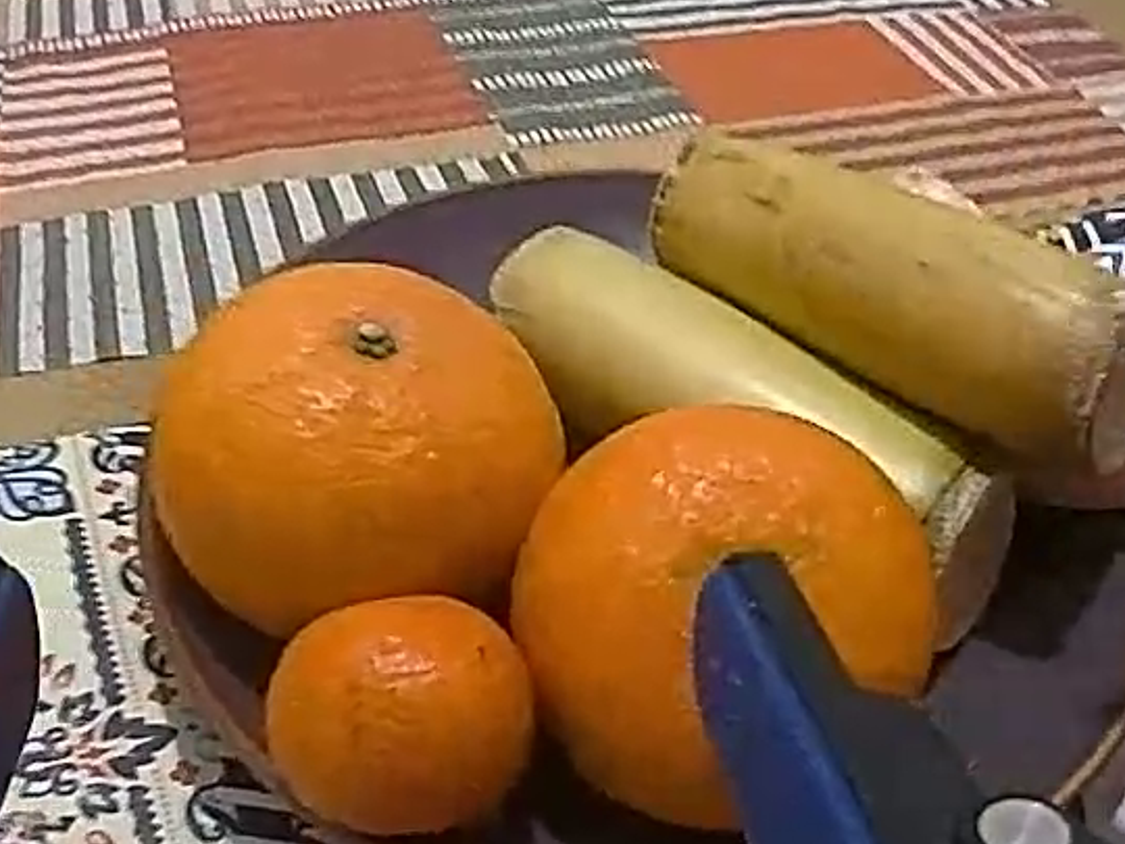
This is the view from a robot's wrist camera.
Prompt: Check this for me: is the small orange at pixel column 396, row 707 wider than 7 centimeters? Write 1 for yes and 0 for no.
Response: 0

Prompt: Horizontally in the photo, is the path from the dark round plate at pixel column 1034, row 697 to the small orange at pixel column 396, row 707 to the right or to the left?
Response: Left

